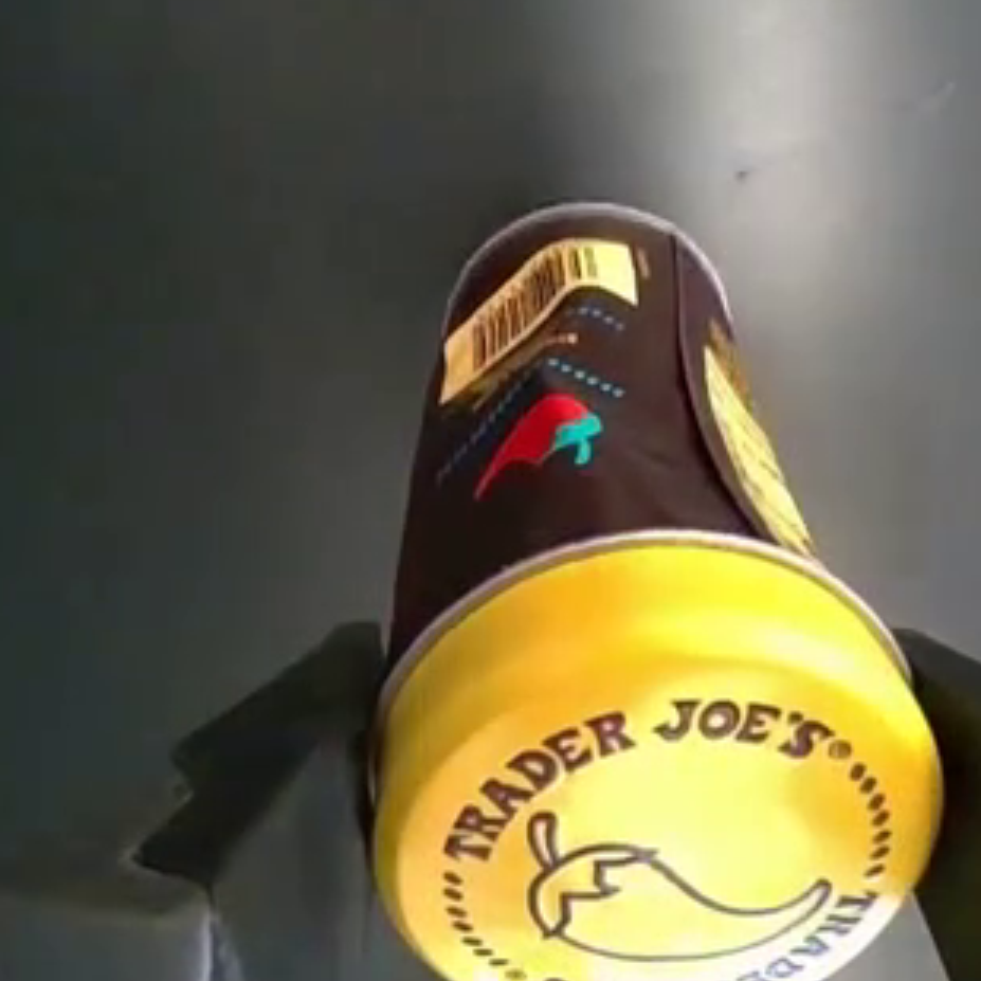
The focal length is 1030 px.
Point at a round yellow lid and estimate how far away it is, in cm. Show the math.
Pixel: (661, 769)
Edges: (379, 785), (938, 785)
Span in the image = 938 − 379 = 559 px
Actual span ≈ 4.5 cm
Distance from the camera = focal length × actual span ÷ span in the image = 1030 × 4.5 ÷ 559 = 8.3 cm
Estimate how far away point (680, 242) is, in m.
0.158
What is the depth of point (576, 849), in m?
0.084
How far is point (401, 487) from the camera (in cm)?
20.6
